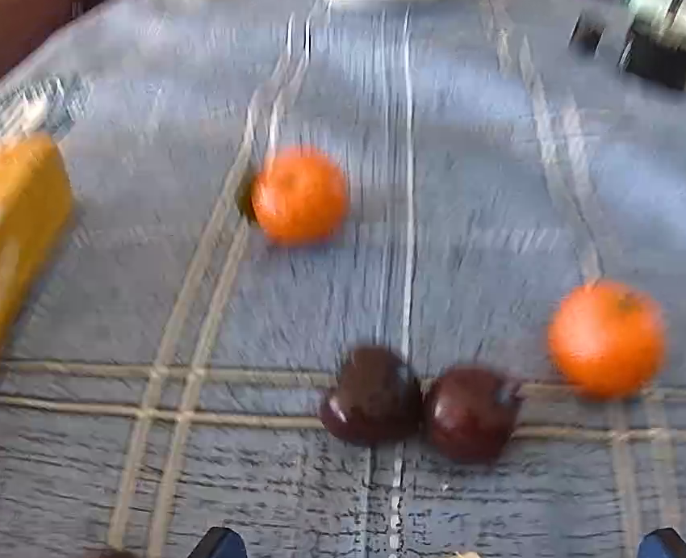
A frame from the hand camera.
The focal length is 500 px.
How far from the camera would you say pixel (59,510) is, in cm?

about 13.1 cm

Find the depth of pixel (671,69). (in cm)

about 28.9 cm

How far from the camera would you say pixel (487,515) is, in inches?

about 4.8 in

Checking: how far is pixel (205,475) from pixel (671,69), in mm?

about 385 mm

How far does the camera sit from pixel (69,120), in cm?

about 31.1 cm

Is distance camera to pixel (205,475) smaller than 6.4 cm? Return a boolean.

false

